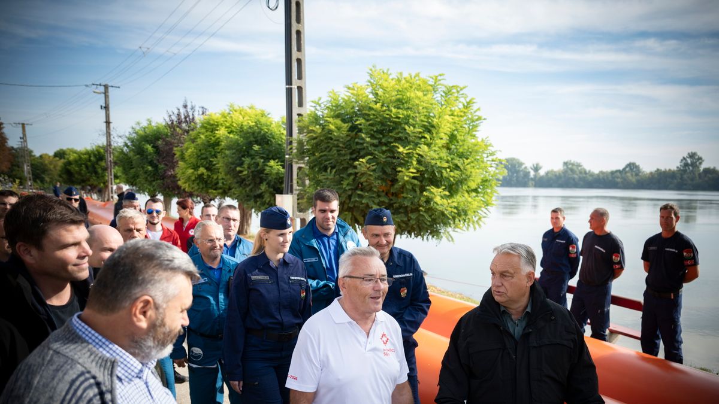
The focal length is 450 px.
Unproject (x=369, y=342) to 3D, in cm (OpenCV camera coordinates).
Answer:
(6, 83, 263)

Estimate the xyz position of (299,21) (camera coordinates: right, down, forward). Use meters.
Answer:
(-1.43, -4.29, 10.62)

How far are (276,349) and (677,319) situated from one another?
5385 mm

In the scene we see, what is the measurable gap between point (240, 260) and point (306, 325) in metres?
2.79

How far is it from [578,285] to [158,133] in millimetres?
31042

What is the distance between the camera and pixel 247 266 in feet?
11.8

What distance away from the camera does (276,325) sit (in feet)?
11.7

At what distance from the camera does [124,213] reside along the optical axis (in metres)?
4.71

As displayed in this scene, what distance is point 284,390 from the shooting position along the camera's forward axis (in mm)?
3615

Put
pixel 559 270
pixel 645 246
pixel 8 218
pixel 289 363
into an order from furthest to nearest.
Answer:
pixel 559 270, pixel 645 246, pixel 289 363, pixel 8 218

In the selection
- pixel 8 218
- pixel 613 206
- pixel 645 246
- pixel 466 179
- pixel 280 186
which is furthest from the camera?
pixel 613 206

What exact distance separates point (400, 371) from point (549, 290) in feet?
19.6

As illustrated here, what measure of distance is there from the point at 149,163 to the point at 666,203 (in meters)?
32.1

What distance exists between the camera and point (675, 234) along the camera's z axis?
6004mm

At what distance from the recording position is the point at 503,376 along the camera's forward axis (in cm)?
265

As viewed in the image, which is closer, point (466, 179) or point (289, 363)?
point (289, 363)

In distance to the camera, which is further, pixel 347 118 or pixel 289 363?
pixel 347 118

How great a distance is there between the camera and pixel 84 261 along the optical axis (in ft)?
8.00

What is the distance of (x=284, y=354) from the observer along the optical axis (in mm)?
3586

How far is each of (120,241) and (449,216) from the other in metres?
7.97

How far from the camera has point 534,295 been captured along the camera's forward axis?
112 inches

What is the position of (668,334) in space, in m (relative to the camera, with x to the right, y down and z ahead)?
(4.07, 1.74, 5.87)
